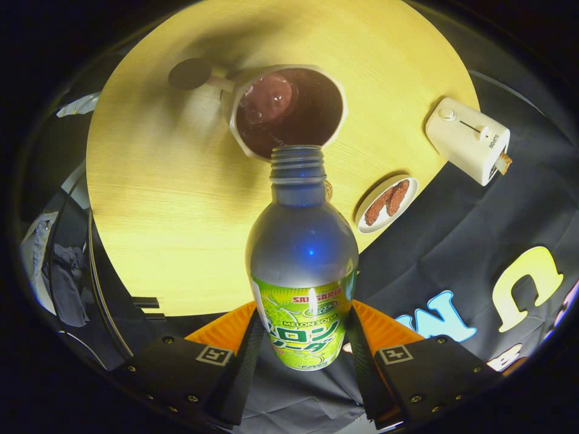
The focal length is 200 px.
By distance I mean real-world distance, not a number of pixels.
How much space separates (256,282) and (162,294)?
43.2 centimetres

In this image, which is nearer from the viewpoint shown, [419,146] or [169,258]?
[169,258]

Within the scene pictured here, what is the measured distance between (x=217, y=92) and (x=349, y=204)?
0.353 metres

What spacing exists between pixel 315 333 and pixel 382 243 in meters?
0.701

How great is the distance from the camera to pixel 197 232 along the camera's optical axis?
292mm

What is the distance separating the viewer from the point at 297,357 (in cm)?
10.9

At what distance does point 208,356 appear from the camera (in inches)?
2.37

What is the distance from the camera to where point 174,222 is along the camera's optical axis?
0.857ft

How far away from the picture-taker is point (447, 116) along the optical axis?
0.244m

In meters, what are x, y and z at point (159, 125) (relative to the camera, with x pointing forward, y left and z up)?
(0.161, 0.148, 0.119)

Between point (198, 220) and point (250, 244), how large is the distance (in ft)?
0.710

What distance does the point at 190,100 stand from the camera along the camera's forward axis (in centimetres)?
15.7

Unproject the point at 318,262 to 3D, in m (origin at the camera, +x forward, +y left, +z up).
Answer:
(0.083, -0.012, -0.023)

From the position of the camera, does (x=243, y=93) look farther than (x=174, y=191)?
No

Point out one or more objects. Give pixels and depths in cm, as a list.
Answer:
- bottle (302, 252): 8.3 cm
- cup (285, 111): 19.0 cm

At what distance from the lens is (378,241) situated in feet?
2.359

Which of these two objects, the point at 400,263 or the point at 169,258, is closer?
the point at 169,258

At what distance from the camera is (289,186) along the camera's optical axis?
89 mm
